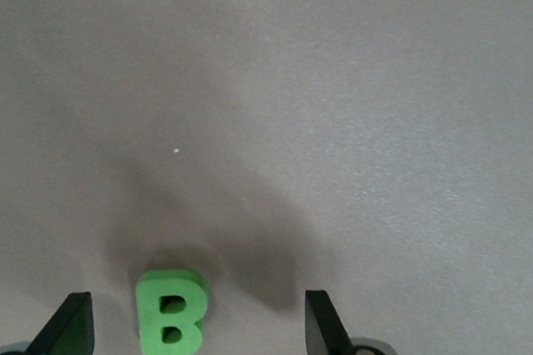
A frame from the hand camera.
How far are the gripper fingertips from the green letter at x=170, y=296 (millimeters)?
11 mm
